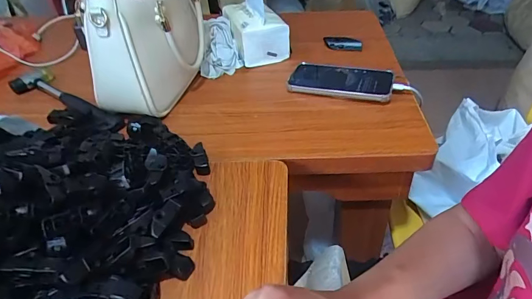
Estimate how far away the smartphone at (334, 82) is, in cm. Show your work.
Opposite edges: (289, 77), (392, 87)
Physical size across the view ≈ 17.2 cm
Apparent size = √((392 - 289)² + (87 - 77)²) = 103 px
Focal length ≈ 360 px
Depth = focal length × physical size / apparent size = 360 × 17.2 / 103 = 60.1 cm
